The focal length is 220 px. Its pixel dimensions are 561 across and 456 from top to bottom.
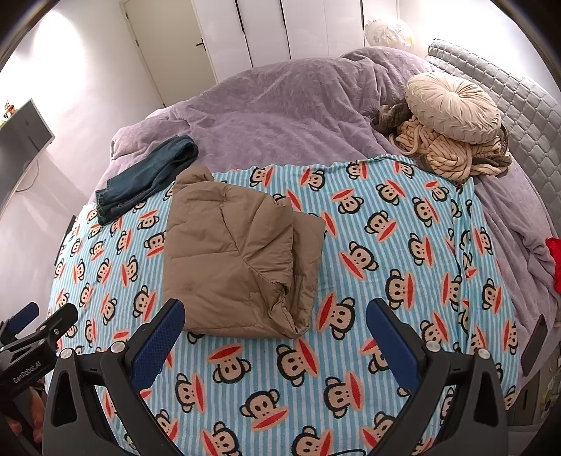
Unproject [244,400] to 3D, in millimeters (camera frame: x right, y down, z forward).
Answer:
(-57, 295, 316)

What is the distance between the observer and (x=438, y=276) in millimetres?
384

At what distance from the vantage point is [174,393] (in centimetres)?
32.3

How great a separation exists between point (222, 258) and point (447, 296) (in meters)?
0.487

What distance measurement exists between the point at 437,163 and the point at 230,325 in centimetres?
71.5

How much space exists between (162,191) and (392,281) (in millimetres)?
649

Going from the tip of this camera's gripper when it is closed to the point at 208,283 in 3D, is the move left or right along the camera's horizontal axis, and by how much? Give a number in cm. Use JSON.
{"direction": "left", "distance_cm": 11.8}

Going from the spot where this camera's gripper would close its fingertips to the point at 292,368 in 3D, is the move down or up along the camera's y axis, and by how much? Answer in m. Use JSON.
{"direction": "down", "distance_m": 0.198}

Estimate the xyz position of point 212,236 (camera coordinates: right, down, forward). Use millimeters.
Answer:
(-119, -5, 402)

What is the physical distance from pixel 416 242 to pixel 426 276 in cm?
8.9

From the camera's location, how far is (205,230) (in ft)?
1.333

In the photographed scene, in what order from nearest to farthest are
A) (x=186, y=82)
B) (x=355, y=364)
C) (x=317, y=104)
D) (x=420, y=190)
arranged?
(x=355, y=364)
(x=420, y=190)
(x=317, y=104)
(x=186, y=82)

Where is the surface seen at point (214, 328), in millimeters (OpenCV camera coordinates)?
(-99, 144, 322)

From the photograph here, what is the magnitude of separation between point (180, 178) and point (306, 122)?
48.5 centimetres

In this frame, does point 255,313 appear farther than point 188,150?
No

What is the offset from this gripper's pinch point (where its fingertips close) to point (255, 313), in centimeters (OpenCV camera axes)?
(-3.3, 8.2, 20.8)

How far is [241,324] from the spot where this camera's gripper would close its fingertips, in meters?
0.224

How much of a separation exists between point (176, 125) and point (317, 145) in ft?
2.041

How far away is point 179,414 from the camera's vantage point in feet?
0.966

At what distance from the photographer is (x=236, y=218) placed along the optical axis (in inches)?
16.02

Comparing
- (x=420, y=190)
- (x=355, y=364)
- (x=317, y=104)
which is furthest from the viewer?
(x=317, y=104)

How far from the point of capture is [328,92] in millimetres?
639

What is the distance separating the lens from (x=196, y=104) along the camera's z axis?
790 mm

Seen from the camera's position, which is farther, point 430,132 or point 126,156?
point 126,156

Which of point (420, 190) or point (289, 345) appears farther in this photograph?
point (420, 190)

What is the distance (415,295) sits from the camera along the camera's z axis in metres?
0.374

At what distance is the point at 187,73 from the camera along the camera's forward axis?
3.619 feet
